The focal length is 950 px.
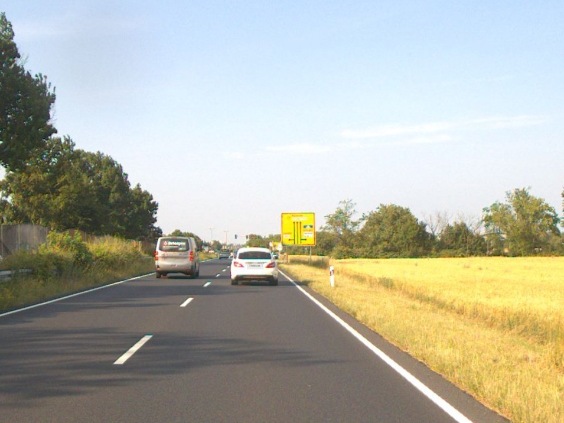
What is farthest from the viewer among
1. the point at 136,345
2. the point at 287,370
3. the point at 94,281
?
the point at 94,281

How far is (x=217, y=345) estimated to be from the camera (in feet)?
48.4

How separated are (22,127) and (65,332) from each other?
2289 inches

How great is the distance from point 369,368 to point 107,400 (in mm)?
4049

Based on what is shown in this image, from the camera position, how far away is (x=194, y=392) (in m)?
9.93

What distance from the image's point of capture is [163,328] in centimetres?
1768

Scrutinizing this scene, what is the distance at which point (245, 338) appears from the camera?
16.0 meters

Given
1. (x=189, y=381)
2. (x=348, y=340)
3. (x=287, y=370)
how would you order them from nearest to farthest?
(x=189, y=381), (x=287, y=370), (x=348, y=340)

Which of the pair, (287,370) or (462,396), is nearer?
(462,396)

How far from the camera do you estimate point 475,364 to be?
11926mm

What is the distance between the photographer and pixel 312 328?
59.6ft

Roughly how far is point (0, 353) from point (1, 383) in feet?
10.0

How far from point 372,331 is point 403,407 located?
8177mm

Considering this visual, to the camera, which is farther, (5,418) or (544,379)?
(544,379)

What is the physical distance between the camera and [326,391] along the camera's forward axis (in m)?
10.3

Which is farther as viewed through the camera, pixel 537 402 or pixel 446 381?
pixel 446 381

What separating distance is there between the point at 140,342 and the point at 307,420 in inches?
273

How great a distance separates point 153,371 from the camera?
11659 millimetres

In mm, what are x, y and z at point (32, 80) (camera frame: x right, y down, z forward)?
(-18905, -9472, 72228)

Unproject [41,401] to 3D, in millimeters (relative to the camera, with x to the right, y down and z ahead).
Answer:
(-2370, 1782, 9293)

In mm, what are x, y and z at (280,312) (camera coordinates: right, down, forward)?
(-34, 2276, 22591)

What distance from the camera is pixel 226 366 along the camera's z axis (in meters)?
12.2

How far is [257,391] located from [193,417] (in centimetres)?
169
